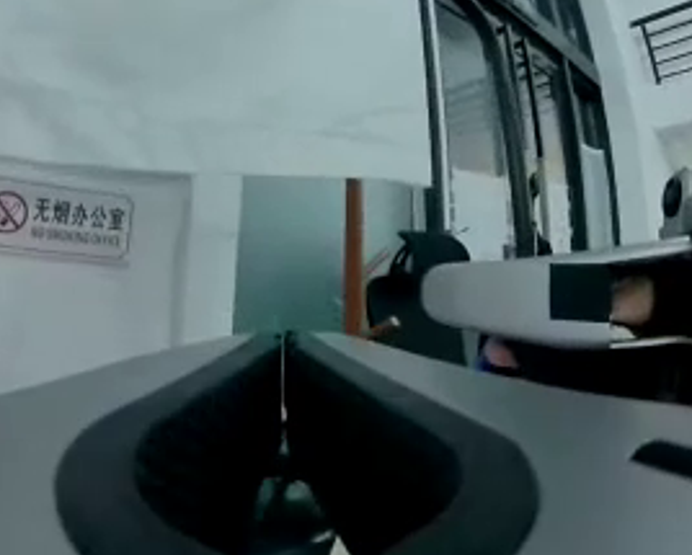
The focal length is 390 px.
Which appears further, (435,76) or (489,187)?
(489,187)

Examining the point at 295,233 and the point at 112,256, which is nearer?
the point at 112,256

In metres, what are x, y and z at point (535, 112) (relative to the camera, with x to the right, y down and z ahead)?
(1.130, -0.877, 2.061)

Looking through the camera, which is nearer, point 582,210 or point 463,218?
point 463,218

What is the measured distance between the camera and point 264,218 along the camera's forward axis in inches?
44.15

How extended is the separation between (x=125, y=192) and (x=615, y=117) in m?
3.908

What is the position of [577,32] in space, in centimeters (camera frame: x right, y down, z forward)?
(234.7, -214.4, 307.5)

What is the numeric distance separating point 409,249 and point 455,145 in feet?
2.644

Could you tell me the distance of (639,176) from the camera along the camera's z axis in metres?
3.011

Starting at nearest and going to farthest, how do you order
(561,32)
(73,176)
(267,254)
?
(73,176), (267,254), (561,32)

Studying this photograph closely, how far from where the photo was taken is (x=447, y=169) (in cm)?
147.7

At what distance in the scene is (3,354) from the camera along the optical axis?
1.593 ft

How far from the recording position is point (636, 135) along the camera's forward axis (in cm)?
295.3

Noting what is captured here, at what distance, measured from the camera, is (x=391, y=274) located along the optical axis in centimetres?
118.8

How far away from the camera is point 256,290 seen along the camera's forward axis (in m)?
1.130

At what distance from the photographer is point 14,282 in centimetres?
48.3

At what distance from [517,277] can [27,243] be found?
0.641 meters

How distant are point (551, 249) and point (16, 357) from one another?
7.581 feet

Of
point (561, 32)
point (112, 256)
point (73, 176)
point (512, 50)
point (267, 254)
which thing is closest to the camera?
point (73, 176)

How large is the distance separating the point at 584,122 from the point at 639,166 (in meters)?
0.611

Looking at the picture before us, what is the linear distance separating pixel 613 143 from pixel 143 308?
3.850m

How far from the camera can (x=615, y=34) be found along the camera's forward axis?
2873 millimetres

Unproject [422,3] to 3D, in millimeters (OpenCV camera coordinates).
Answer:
(376, -1140, 1409)
